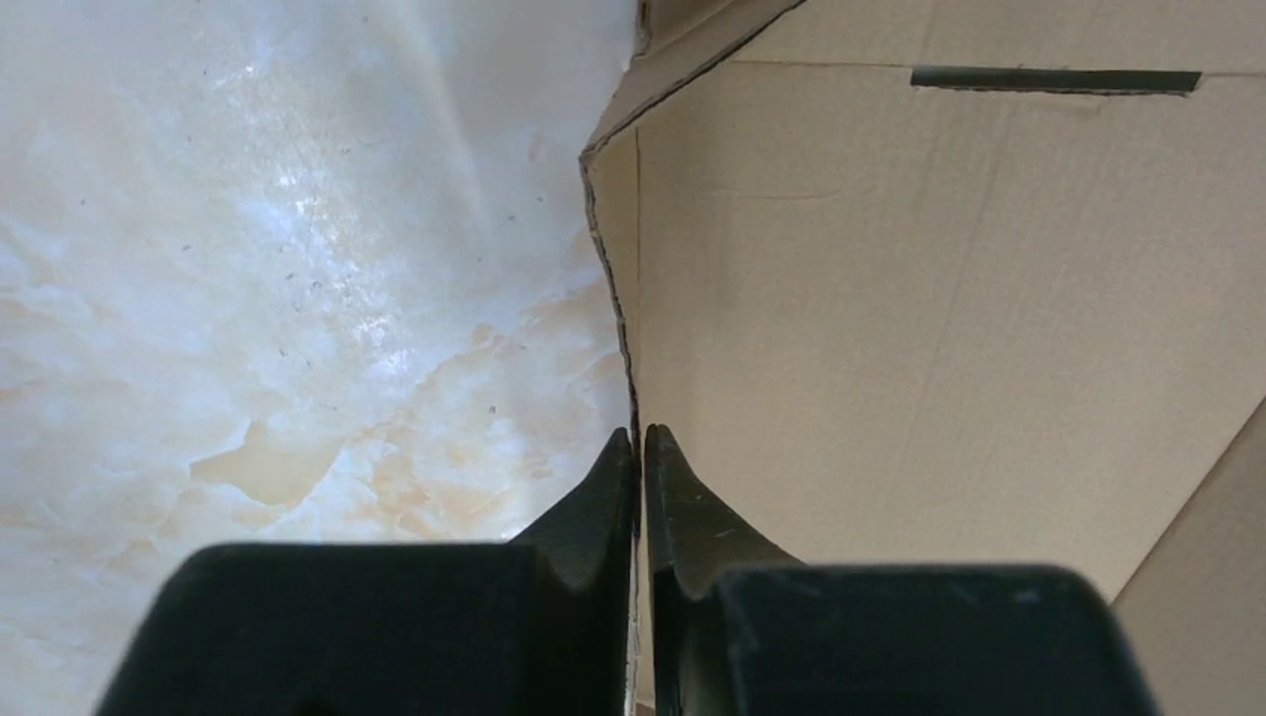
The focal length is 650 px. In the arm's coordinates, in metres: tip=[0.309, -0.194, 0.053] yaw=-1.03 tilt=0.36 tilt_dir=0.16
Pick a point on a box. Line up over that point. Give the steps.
Box: pixel (929, 239)
Where the gripper would land: (624, 354)
Offset right in the image ≈ 0.081 m
Offset up in the image ≈ 0.033 m
Image right, in the arm's axes = (cos(yaw), sin(yaw)) = (cos(-1.03), sin(-1.03)) = (0.515, -0.857)
Image up, in the arm's axes = (-sin(yaw), cos(yaw)) = (0.857, 0.515)
Move = offset right × image right + offset up × image up = 0.081 × (0.515, -0.857) + 0.033 × (0.857, 0.515) = (0.070, -0.052) m
Target = tip + move = (0.309, -0.194) + (0.070, -0.052) = (0.379, -0.246) m
Distance to move = √(0.070² + (-0.052)²) = 0.087 m
Lined up before the move (within 0.02 m)? 0.087 ≥ 0.02, so no
